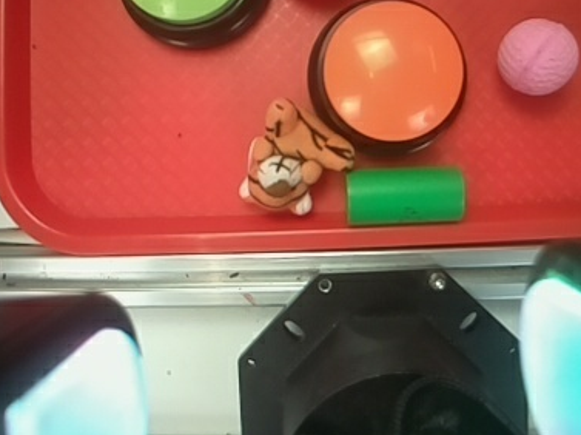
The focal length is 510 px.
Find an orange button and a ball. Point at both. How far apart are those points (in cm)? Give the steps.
Orange button: at (389, 70), depth ≈ 25.8 cm
Ball: at (538, 57), depth ≈ 25.4 cm
Gap in the image plane ≈ 7.6 cm
Depth gap = 25.8 − 25.4 = 0.4 cm
Straight-line distance = √(gap in the image plane² + depth gap²) = √(7.6² + 0.4²) = 7.6 cm
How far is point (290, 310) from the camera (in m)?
0.27
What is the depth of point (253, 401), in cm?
26.3
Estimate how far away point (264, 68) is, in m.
0.29
